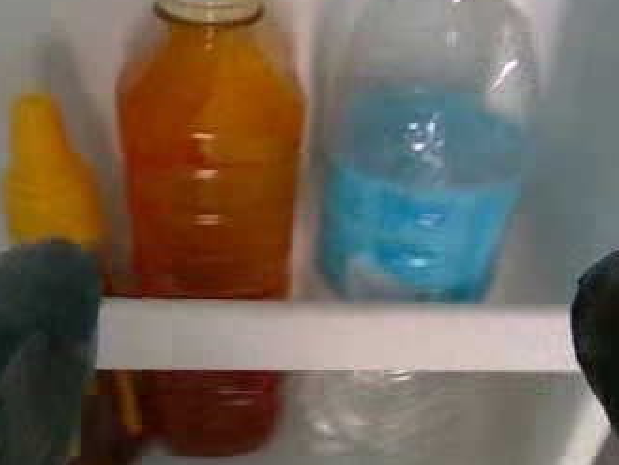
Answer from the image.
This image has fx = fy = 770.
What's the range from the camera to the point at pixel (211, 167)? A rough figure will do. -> about 0.25 meters
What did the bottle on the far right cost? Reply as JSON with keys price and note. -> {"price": null, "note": "can't tell the price from the photo"}
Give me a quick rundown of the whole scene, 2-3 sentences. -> Looks like a fridge door shelf or similar white rack, with bottles standing behind a white rail. There's a yellow container with a pointed top on the left, a bottle of orange-red liquid next to it, and a clear bottle with a blue label on the right. Dark gripper fingers show at the left and right edges, and the image is a bit blurry.
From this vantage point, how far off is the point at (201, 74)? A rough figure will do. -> about 0.24 meters
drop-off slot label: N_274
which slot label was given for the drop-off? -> N_274
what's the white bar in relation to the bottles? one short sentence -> The white bar runs across in front of the bottles.
